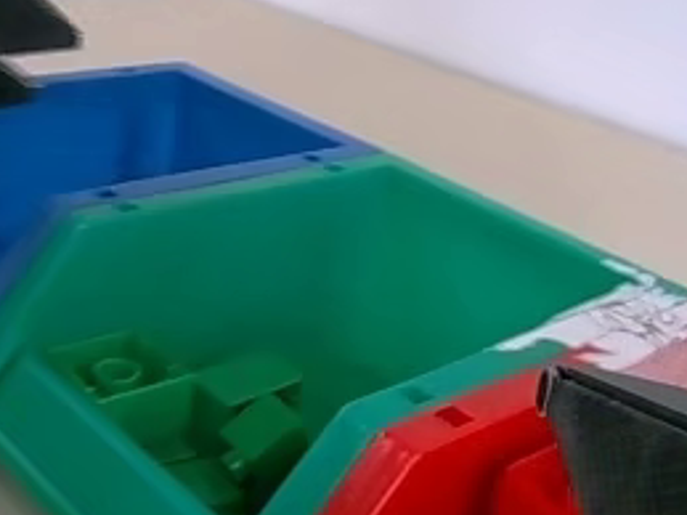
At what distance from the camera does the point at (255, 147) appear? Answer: 414mm
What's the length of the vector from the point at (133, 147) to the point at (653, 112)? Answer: 447mm
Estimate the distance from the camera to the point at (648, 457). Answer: 90mm
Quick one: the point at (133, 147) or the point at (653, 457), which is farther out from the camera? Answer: the point at (133, 147)
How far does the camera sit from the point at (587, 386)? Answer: 102mm
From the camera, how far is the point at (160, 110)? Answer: 442mm
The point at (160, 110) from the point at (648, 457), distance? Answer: 375mm
